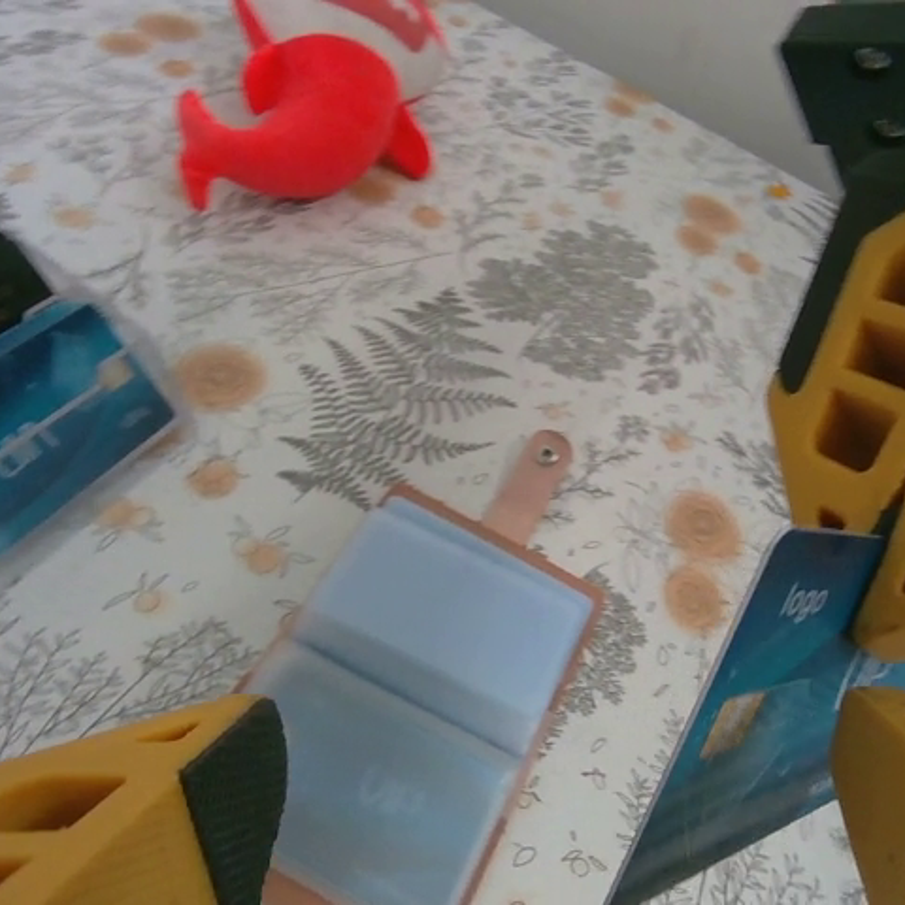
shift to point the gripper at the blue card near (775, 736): Right 31 millimetres, down 8 millimetres
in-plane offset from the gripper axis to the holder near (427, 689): Left 44 millimetres, down 118 millimetres
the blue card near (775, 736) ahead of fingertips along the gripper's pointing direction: 7 millimetres
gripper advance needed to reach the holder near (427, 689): 133 millimetres
